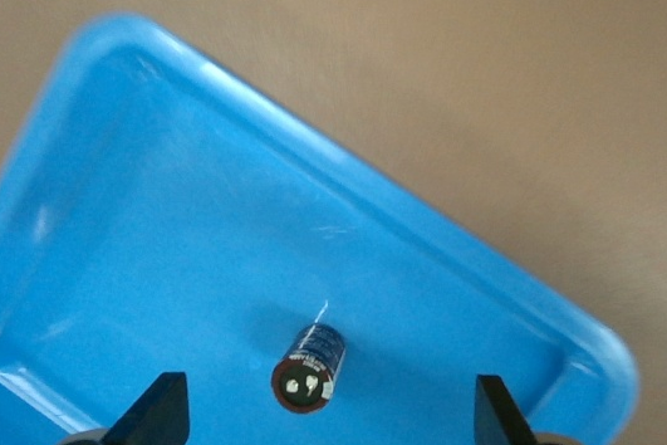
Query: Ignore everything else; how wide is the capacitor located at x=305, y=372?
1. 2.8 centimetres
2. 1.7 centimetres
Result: 1. 2.8 centimetres
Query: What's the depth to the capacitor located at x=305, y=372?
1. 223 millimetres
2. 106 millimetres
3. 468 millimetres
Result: 1. 223 millimetres
